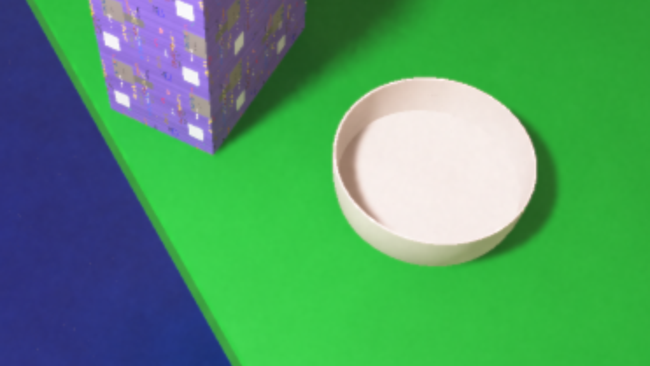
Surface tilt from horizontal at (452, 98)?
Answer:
85°
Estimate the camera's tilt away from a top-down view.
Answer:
34°
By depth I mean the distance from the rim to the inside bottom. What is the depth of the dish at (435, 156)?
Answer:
2.7 cm
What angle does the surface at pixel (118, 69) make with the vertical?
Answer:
0°
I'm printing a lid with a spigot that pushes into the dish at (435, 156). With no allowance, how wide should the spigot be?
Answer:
11.5 cm
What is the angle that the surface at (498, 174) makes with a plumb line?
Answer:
90°
